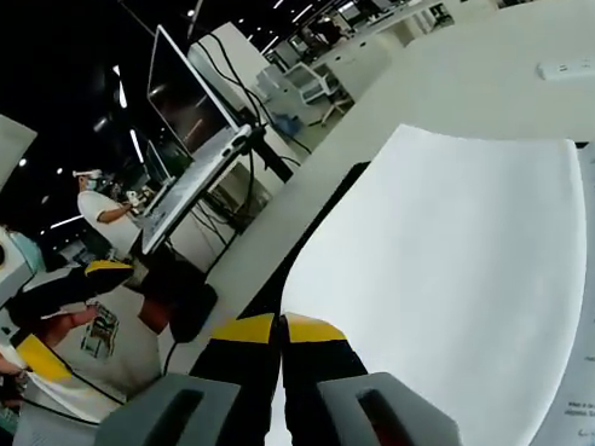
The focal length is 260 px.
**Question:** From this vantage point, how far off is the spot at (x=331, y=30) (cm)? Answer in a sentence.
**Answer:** The depth is 372.9 cm.

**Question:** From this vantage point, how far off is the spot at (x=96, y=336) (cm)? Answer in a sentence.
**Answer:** The depth is 42.0 cm.

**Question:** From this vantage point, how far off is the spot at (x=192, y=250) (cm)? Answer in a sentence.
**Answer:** The depth is 162.4 cm.

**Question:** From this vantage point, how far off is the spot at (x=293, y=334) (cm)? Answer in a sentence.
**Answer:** The depth is 9.3 cm.

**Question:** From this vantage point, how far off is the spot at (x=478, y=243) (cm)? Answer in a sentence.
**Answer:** The depth is 14.8 cm.

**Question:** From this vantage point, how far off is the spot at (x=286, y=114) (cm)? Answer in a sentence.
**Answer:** The depth is 360.1 cm.

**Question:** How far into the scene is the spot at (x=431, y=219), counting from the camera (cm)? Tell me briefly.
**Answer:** Estimated at 18.5 cm.

